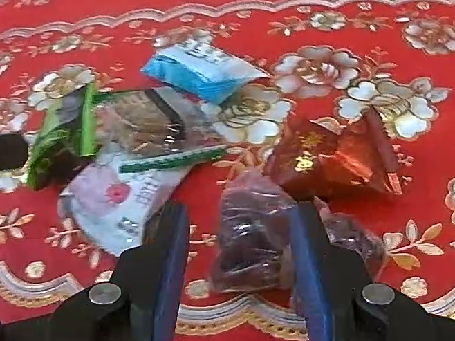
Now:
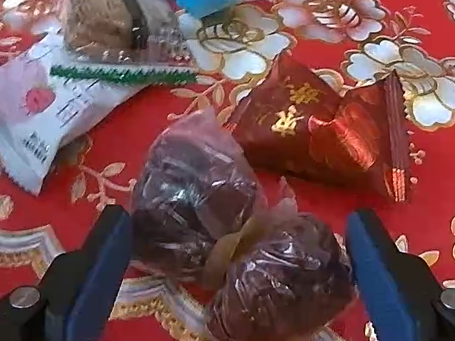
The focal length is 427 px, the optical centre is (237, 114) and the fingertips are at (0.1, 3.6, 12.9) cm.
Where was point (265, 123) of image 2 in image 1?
[290, 167]
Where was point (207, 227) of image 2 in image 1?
[274, 244]
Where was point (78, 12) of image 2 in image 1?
[127, 121]
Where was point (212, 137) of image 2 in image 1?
[259, 185]
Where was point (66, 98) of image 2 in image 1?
[139, 187]
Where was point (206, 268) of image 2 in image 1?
[281, 273]
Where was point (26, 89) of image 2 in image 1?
[106, 187]
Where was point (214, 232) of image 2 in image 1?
[279, 246]
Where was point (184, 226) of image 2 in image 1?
[258, 249]
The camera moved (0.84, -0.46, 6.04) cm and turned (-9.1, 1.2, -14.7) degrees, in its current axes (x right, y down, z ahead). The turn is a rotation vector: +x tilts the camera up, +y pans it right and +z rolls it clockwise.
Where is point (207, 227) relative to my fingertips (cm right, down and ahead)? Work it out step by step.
In image 1: (274, 244)
Lens distortion: small
With the camera's turn undone = (274, 244) rotated by (9.1, -1.2, 14.7) degrees = (239, 177)
Disparity in y = 177 - 227 = -50 px
Pixels from centre = 177 - 114 = 63 px
Depth = (focal length * move down - pixels from centre * move ahead) / disparity = (427 * (-0.46) - 63 * 6.04) / (-50) = (-196.42 - 380.52) / (-50) = -576.94 / (-50) = 11.5 cm
Right of the camera = (x - centre x) * depth / focal length = (207 - 237) * 11.5 / 427 = -0.8 cm
Down from the camera = (y - centre y) * depth / focal length = (227 - 114) * 11.5 / 427 = 3.0 cm
From the fingertips = (right, down, depth) - fingertips = (-0.8, 3.0, 11.5) - (0.1, 3.6, 12.9) = (-0.9, -0.6, -1.4) cm
Would closing now pinch that exact spot? yes
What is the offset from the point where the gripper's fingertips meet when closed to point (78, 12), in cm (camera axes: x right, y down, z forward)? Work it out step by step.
In image 1: (127, 121)
Lens distortion: too large to triangulate
Depth ≈ 17.1 cm
Right of the camera ≈ -6.8 cm
Down from the camera ≈ -4.4 cm
From the fingertips = (right, down, depth) - fingertips = (-6.8, -4.4, 17.1) - (0.1, 3.6, 12.9) = (-6.9, -8.0, 4.2) cm
Would closing now pinch that exact spot? no
